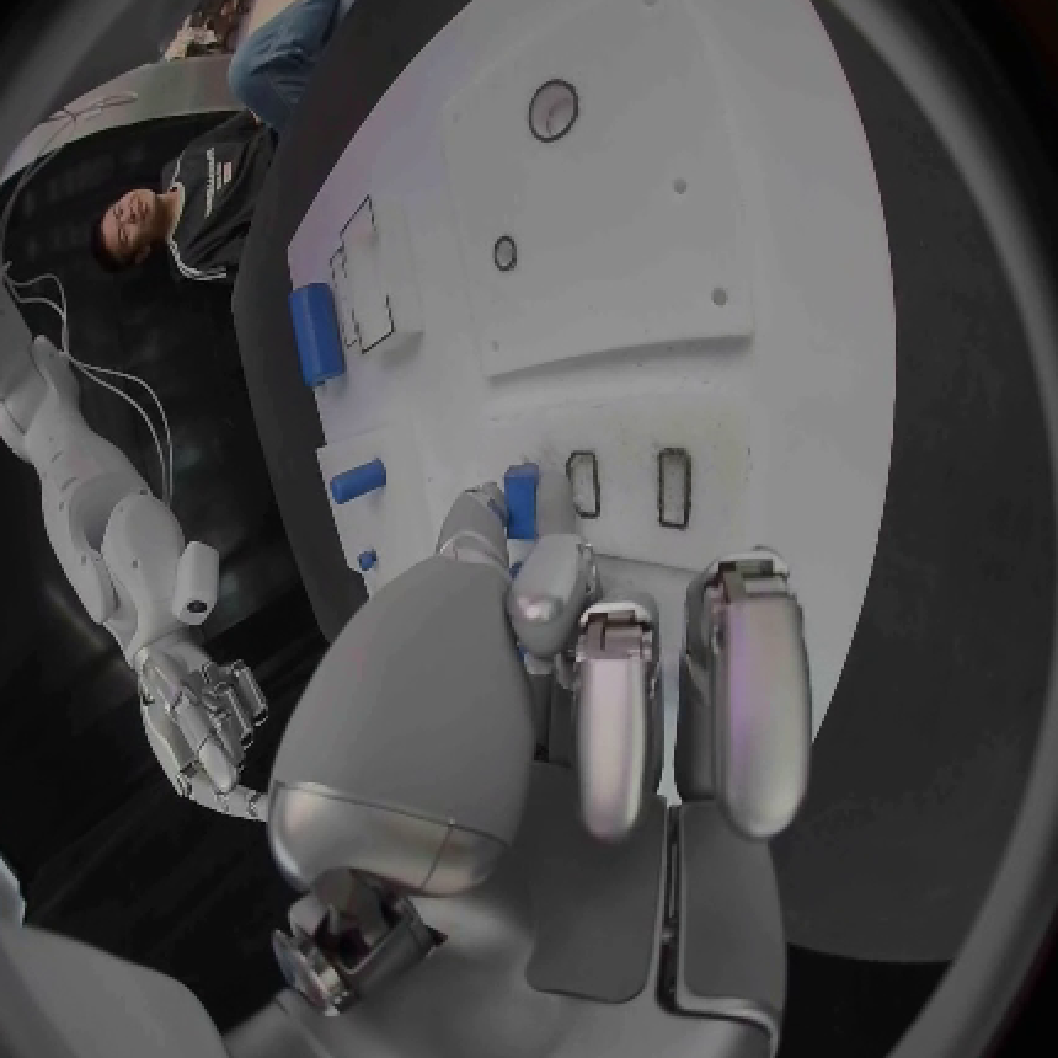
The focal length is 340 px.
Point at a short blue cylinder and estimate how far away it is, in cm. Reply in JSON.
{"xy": [313, 316], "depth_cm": 19.3}
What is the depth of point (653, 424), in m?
0.105
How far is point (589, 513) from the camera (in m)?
0.134
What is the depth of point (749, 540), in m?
0.100
